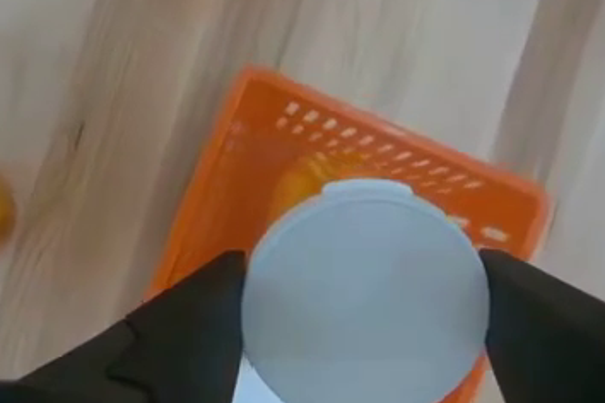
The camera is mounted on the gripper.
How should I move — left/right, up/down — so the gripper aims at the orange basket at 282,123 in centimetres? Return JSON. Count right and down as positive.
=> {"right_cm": -2.0, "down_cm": -0.1}
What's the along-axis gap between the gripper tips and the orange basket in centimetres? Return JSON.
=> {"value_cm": 10.4}
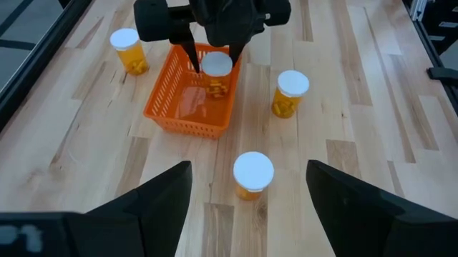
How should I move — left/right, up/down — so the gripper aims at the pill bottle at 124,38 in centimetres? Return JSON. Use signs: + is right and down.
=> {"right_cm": -17.7, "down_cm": -6.8}
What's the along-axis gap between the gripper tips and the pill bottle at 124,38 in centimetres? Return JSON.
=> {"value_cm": 29.0}
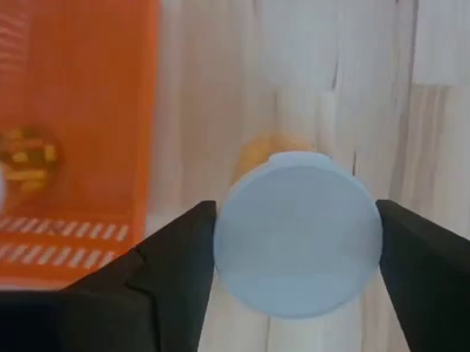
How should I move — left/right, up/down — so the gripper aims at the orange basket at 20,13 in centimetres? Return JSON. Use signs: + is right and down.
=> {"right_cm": -13.6, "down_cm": -5.3}
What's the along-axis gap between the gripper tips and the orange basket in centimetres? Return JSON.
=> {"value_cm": 11.5}
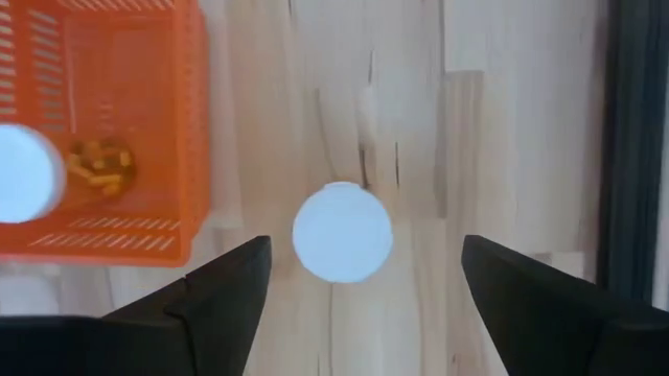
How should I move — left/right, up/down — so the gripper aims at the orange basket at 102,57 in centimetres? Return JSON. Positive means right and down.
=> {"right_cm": -15.5, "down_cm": -5.9}
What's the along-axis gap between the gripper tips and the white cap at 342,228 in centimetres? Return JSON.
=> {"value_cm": 4.1}
